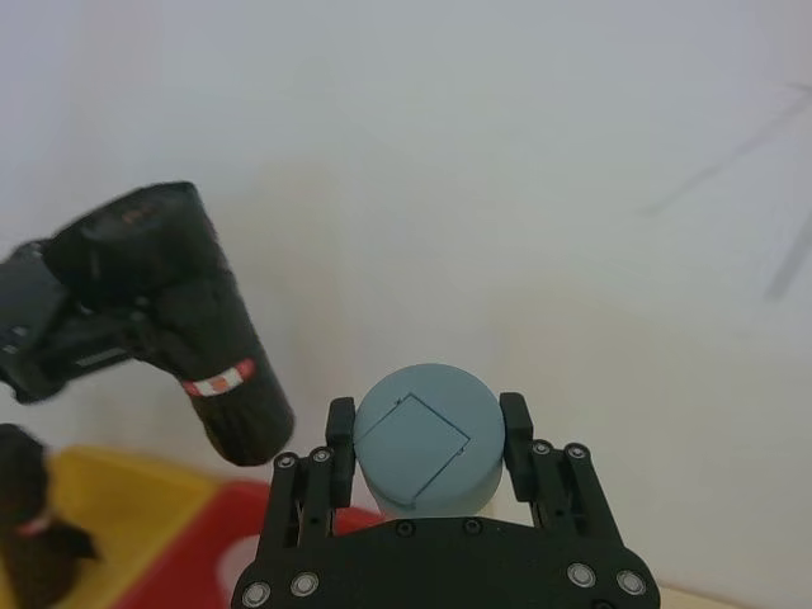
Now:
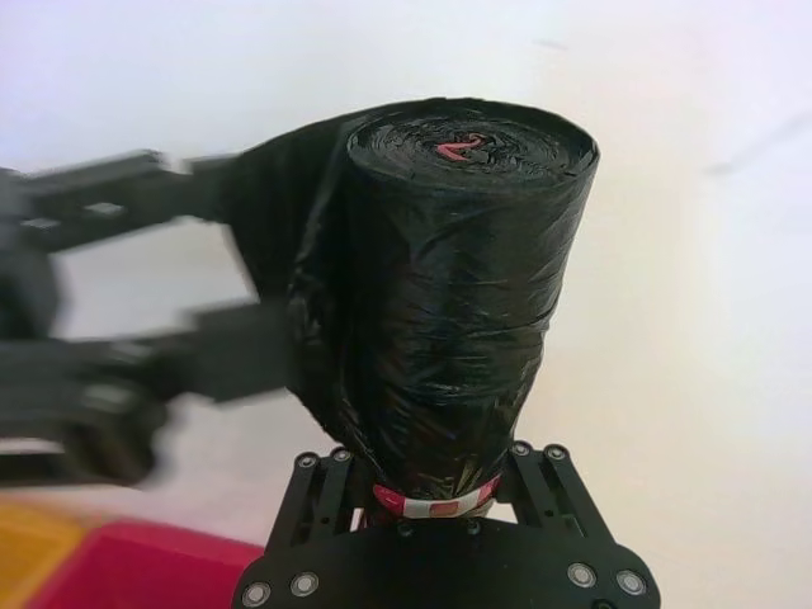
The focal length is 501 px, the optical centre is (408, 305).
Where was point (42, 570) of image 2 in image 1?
[190, 508]
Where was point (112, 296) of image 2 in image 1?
hidden
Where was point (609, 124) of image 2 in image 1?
[569, 185]
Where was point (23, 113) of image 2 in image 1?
hidden
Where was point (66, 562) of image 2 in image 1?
[204, 505]
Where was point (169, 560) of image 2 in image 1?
hidden
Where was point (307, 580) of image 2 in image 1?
on the gripper
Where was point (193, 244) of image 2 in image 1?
[287, 277]
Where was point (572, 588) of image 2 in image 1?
on the gripper
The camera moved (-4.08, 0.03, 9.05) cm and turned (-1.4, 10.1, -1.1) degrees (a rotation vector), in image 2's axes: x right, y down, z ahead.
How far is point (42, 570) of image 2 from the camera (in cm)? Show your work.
Same point in image 1: (190, 508)
Lens distortion: small
Without the rotation = (190, 508) rotated by (1.4, -10.1, 1.1) degrees = (74, 508)
Parallax in y = 508 − 570 = -62 px
Pixels from centre = 508 − 305 = 203 px
Depth = (focal length × move down − pixels from centre × move ahead) ÷ parallax = (501 × 0.03 − 203 × 9.05) ÷ (-62) = (15.03 − 1837.15) ÷ (-62) = -1822.12 ÷ (-62) = 29.4 cm
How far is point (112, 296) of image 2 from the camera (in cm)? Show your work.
Same point in image 1: hidden, so can't triangulate
Estimated depth ≈ 27.5 cm
